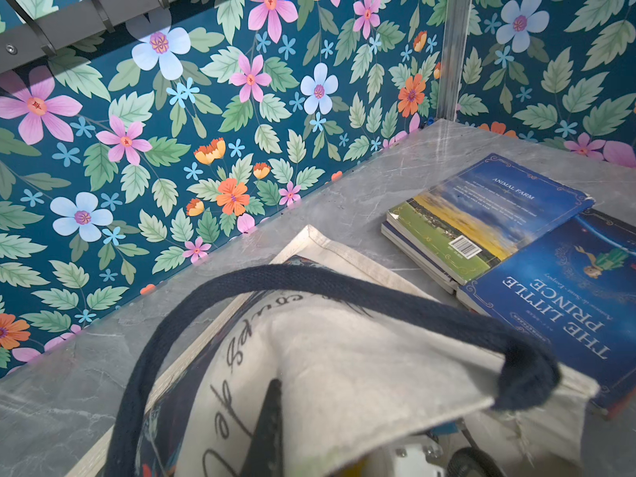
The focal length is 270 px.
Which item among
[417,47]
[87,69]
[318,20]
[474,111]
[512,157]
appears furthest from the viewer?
[474,111]

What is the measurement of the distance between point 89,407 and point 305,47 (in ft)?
2.174

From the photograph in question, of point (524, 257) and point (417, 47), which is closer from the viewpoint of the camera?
point (524, 257)

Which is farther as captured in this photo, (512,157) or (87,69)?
(512,157)

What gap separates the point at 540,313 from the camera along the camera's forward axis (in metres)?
0.313

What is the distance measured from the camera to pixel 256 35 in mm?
429

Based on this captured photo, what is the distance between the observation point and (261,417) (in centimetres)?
7.3

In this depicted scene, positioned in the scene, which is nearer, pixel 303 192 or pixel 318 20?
pixel 318 20

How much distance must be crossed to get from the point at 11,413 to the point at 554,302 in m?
0.799

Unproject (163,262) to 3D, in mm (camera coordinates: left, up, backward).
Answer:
(329, -47, -531)

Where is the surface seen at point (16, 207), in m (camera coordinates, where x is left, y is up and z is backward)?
(0.467, 0.046, -0.364)

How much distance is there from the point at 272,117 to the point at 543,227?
0.446m

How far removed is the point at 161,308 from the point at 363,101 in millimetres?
576

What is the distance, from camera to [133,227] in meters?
0.471

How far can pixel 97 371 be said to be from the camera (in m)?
0.414

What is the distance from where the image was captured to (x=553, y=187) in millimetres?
396

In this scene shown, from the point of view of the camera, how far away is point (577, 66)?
0.506 metres

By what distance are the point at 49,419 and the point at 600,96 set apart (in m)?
1.027

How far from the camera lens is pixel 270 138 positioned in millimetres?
527

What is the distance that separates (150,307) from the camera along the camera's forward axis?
0.486 meters

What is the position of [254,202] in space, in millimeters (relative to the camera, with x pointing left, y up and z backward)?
(144, 73, -578)

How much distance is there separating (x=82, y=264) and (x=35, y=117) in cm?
24.0

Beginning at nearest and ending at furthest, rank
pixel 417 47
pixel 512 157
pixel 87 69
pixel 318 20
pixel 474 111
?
pixel 87 69
pixel 318 20
pixel 512 157
pixel 417 47
pixel 474 111
